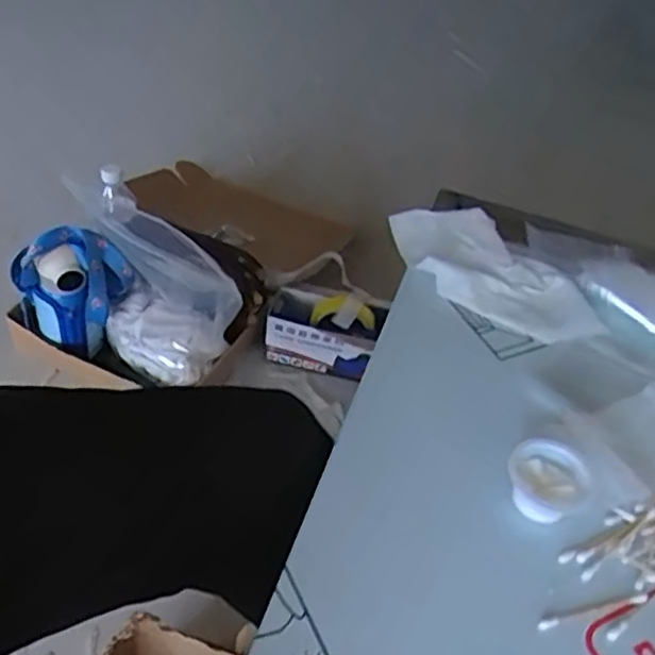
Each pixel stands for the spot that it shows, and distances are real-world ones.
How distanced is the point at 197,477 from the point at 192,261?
1.347ft

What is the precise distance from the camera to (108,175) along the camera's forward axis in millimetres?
1054

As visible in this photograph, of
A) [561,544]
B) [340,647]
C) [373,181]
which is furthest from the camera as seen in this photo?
[373,181]

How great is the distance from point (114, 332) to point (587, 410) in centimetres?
71.3

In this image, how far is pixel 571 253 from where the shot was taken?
25.19 inches

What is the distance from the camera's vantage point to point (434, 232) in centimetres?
63.7

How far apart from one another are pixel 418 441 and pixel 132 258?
0.543 metres

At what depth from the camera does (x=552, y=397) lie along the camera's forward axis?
0.506m

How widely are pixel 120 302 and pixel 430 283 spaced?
0.561 metres

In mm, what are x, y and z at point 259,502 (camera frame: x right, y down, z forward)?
(-47, 123, 482)

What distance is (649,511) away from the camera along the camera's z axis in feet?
1.462

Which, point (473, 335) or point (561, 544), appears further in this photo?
point (473, 335)

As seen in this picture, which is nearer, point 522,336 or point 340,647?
point 340,647

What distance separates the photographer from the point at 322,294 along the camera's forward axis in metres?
1.092

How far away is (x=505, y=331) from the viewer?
56.1 centimetres

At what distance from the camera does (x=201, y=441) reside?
1.544 ft

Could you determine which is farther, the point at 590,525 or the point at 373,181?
the point at 373,181

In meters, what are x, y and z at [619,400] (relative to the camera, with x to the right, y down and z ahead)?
(0.213, 0.053, 0.501)

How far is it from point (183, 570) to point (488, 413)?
24.4cm

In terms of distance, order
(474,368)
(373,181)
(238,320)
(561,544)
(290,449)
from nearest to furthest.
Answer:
(561,544) → (290,449) → (474,368) → (238,320) → (373,181)

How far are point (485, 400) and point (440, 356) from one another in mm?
54

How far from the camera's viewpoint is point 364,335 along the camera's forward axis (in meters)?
1.038

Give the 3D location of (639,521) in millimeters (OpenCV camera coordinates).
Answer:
(201, 125, 443)
